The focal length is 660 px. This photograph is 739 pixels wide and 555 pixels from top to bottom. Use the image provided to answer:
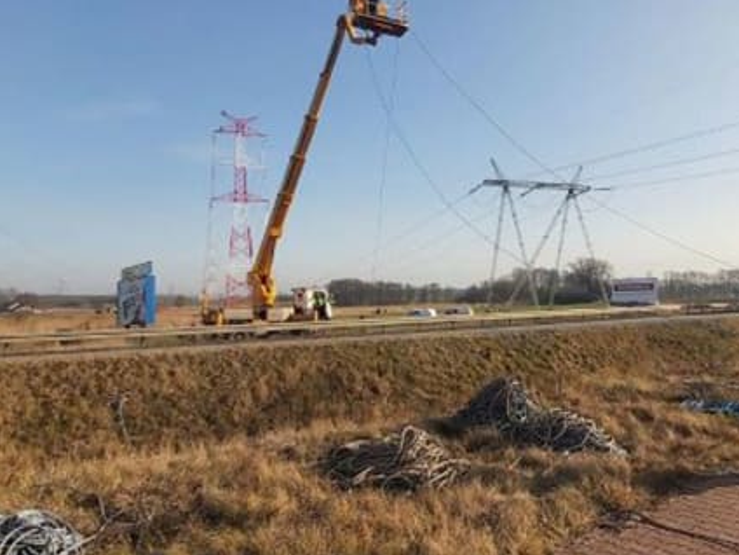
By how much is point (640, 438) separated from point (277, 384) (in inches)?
409

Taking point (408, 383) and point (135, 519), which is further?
point (408, 383)

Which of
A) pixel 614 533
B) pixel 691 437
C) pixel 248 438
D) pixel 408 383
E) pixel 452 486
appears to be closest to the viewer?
pixel 614 533

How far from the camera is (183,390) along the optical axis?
51.8ft

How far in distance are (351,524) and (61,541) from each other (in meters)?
2.32

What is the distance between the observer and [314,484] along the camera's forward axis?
272 inches

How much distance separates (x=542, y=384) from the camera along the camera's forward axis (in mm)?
18433

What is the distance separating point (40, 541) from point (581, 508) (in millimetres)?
4309

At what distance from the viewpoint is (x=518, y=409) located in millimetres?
9139

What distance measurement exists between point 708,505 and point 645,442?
7.44ft

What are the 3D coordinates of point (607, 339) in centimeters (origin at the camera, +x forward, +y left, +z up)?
(2301, -862, -224)

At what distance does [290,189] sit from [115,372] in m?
12.2

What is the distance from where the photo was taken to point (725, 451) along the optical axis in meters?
6.96

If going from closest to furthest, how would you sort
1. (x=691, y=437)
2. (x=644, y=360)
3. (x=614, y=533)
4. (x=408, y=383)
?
1. (x=614, y=533)
2. (x=691, y=437)
3. (x=408, y=383)
4. (x=644, y=360)

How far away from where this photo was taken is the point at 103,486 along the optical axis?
26.1 ft

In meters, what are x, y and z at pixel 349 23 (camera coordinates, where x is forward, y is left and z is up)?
(25.38, 0.69, 9.75)

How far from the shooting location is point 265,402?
1603 cm

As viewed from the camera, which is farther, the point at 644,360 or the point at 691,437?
the point at 644,360

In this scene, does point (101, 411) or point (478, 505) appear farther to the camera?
point (101, 411)

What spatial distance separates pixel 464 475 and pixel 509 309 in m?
44.7

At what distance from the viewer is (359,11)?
2534 cm

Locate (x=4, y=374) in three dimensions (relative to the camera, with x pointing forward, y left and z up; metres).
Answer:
(15.08, 7.70, -2.06)

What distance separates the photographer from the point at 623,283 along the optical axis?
5372 centimetres
